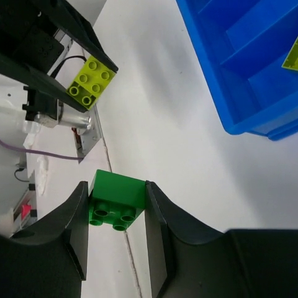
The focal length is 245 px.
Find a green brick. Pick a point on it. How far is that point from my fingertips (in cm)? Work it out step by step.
Where the fingertips would meet: at (118, 187), depth: about 14.9 cm
Green brick: at (117, 194), depth: about 14.0 cm
Ahead = object depth - fingertip depth = 14.0 - 14.9 = -0.9 cm
Right of the fingertips: about -0.1 cm
Down from the fingertips: about 0.2 cm
Total distance = sqrt(ahead^2 + right^2 + down^2) = sqrt((-0.9)^2 + (-0.1)^2 + 0.2^2) = 0.9 cm
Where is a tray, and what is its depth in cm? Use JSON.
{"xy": [230, 74], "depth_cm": 27.0}
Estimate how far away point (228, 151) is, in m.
0.315
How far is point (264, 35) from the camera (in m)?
0.236
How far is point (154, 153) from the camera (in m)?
0.428
